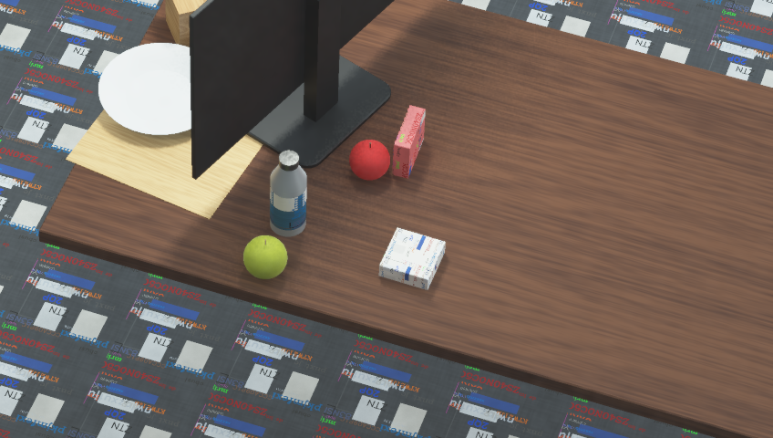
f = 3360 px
1. Say whether the plate located at (149,88) is located less than 7.7 meters from the camera that shot this.
Yes.
2. distance the box located at (412,258) and the bottle located at (288,196)
Answer in m.
0.2
3. what depth is the bottle located at (288,196) at
Answer in m.
5.0
4. Say how far the spot at (384,234) is from the plate located at (149,88). Answer in m.
0.5
5. How far from the camera would you say the box located at (412,258) is in m?
5.0
